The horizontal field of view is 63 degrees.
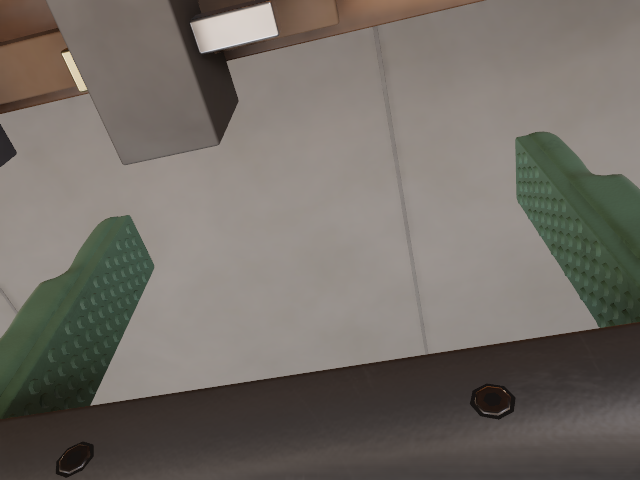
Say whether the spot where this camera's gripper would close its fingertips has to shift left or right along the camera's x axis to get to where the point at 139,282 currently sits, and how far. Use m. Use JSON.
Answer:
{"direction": "left", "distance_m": 0.053}

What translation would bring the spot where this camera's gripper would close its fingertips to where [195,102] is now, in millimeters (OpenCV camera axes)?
(-73, -71, 152)

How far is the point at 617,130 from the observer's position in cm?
125.5

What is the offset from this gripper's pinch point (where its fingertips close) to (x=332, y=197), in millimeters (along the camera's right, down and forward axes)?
(32, -101, 1209)

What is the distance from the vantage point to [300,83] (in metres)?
1.201

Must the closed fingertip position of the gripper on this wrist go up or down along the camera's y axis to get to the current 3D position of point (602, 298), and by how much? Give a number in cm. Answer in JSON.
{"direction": "down", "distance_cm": 2.1}

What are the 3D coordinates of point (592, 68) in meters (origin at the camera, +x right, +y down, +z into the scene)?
(0.616, -0.388, 1.176)

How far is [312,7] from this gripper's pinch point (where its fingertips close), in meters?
0.223

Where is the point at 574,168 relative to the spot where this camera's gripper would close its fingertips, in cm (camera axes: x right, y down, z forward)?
(5.8, -0.7, -3.3)

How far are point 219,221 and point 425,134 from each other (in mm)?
584

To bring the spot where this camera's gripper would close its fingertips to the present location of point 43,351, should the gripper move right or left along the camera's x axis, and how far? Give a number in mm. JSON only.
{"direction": "left", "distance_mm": 57}

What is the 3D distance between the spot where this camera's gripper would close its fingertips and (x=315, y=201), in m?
1.220

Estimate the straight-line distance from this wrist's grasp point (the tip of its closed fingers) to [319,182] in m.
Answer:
1.194

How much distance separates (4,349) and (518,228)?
143.3 centimetres

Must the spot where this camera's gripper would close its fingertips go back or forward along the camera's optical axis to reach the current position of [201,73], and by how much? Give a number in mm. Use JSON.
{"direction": "forward", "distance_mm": 155}

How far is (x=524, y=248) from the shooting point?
1.443 meters

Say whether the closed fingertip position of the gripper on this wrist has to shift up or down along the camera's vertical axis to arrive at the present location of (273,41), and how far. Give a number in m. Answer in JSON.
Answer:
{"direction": "up", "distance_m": 0.130}

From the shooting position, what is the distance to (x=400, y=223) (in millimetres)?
1403

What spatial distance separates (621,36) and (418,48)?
0.441 m

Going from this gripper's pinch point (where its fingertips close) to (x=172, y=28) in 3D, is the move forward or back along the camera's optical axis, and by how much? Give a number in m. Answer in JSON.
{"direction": "forward", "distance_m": 0.130}
